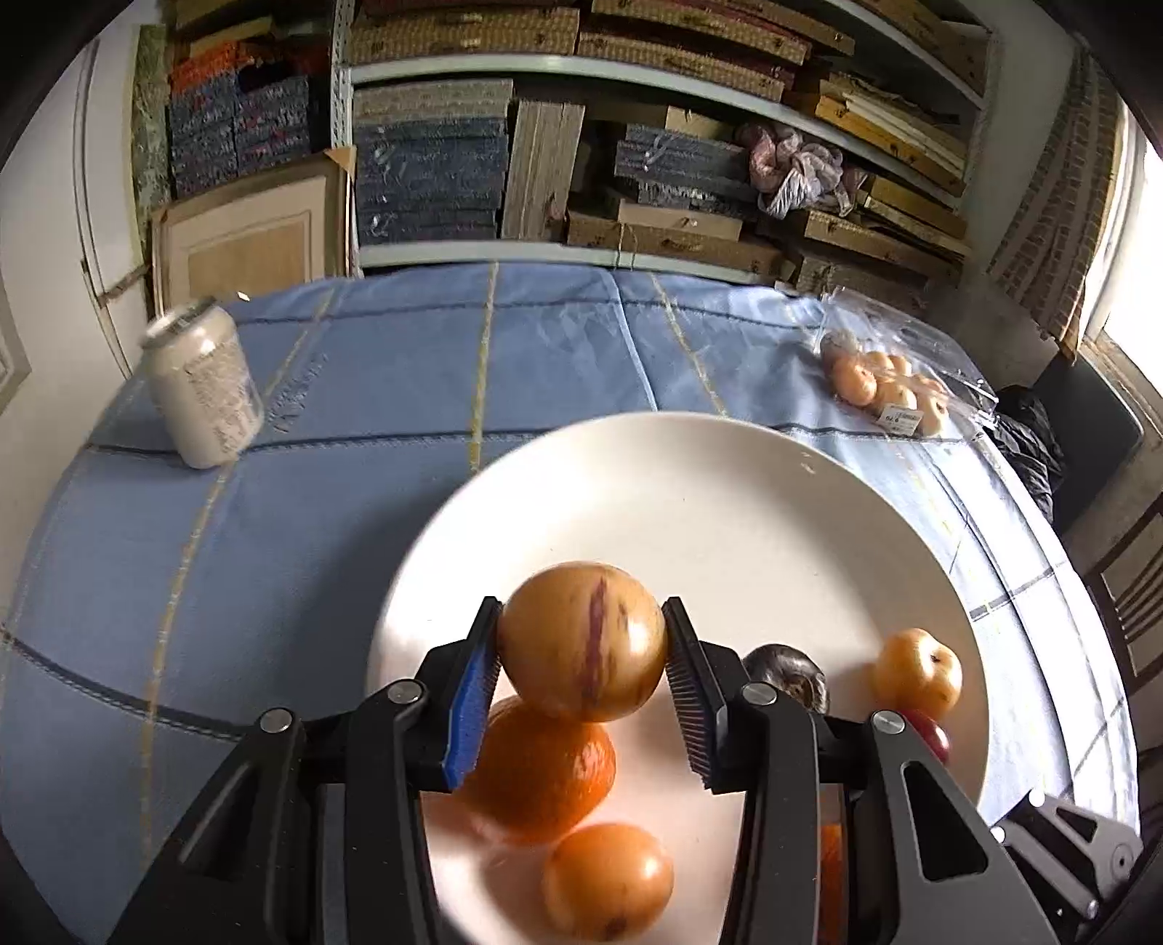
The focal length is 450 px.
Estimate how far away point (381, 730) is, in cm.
6.4
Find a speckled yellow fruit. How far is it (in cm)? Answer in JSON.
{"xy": [579, 631], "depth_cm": 9.4}
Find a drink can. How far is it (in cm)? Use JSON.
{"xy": [224, 392], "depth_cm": 18.2}
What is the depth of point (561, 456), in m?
0.20
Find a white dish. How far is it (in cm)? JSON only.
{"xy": [773, 546], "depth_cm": 20.8}
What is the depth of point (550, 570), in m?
0.11
